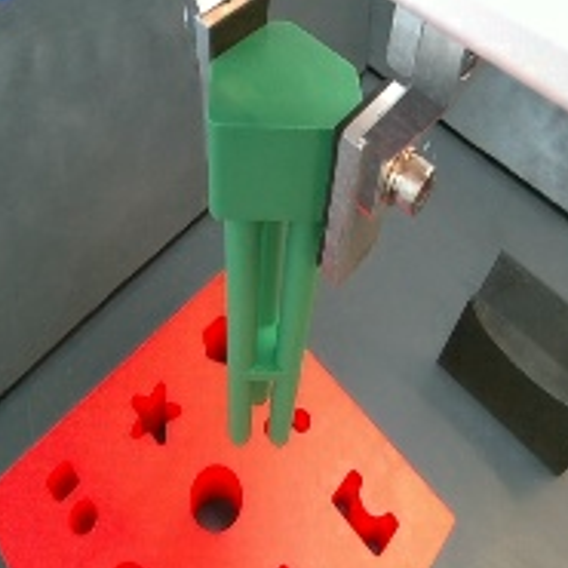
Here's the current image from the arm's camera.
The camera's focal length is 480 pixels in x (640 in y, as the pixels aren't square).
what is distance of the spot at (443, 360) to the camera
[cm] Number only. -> 44.3
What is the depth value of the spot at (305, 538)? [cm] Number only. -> 31.5
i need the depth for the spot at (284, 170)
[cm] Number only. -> 12.9
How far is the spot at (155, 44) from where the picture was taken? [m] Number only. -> 0.456
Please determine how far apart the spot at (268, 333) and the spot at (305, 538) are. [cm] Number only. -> 15.6
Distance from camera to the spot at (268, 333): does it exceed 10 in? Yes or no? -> No
